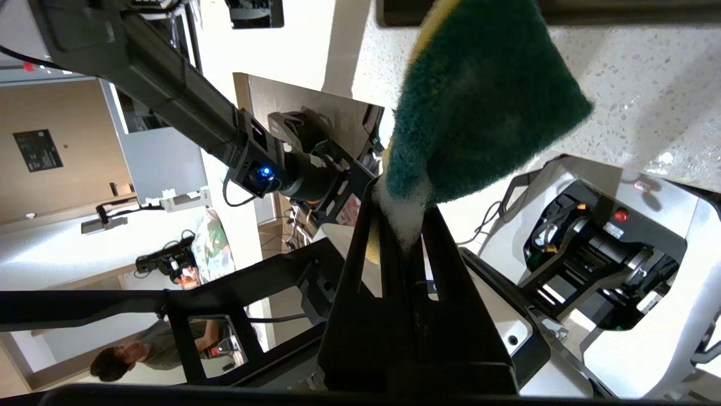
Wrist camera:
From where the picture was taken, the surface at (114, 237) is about 3074 mm away.
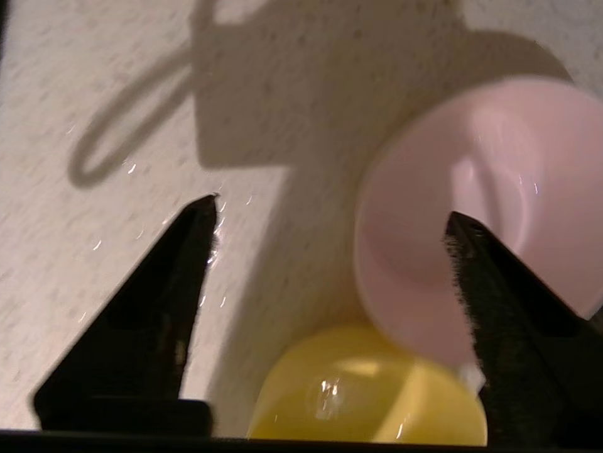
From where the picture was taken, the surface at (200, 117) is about 177 mm away.
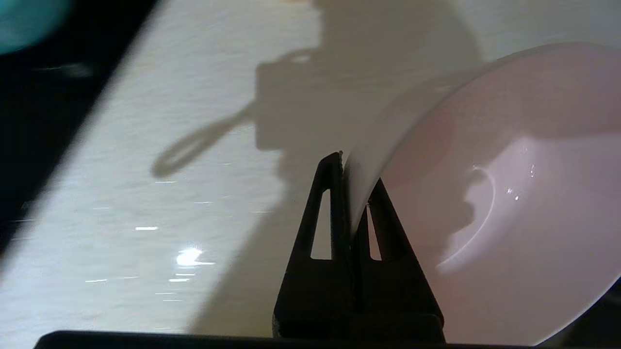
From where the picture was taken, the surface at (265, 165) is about 234 mm away.
